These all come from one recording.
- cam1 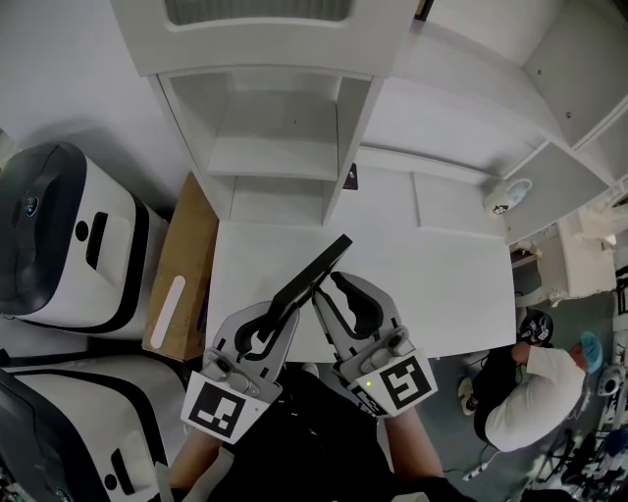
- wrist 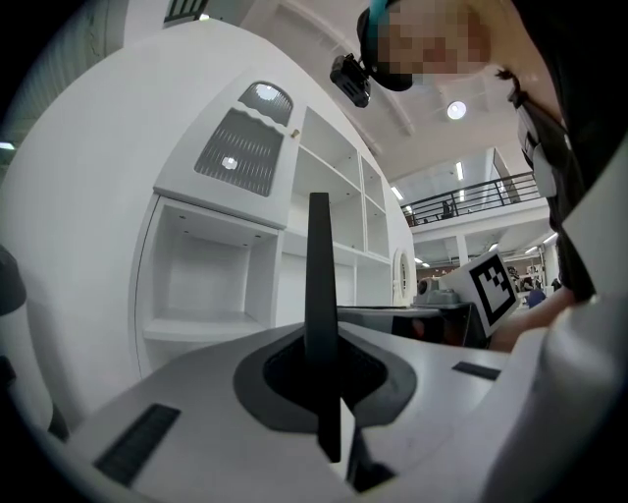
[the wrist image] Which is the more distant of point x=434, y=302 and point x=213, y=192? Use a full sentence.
Depth comparison of point x=434, y=302 and point x=213, y=192: the farther is point x=213, y=192.
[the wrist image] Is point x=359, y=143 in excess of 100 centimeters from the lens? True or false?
true
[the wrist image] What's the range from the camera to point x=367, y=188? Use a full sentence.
Measured from the camera, point x=367, y=188 is 100.7 centimeters away.
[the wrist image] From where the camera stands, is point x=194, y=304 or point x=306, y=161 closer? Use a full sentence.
Checking point x=194, y=304 against point x=306, y=161, the one with less depth is point x=194, y=304.
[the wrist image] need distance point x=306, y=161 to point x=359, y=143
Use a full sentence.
Between point x=306, y=161 and point x=359, y=143, the distance is 147.5 centimeters.
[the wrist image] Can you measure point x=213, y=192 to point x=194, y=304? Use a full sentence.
The vector from point x=213, y=192 to point x=194, y=304 has a length of 37.2 centimeters.
